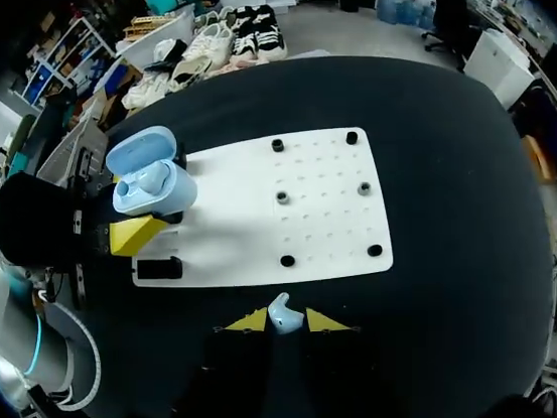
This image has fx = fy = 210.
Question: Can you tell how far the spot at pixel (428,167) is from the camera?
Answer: About 203 millimeters.

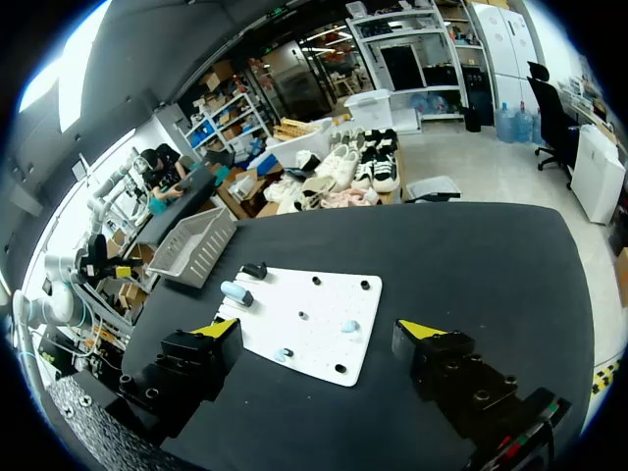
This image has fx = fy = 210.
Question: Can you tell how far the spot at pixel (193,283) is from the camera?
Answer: About 450 millimeters.

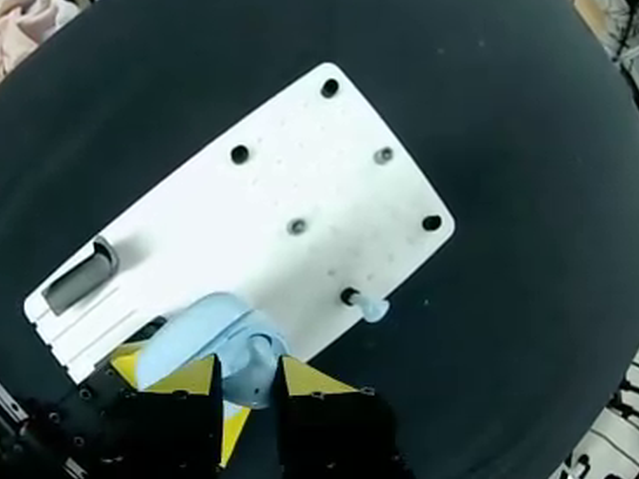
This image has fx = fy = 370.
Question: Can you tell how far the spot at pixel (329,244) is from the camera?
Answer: About 250 millimeters.

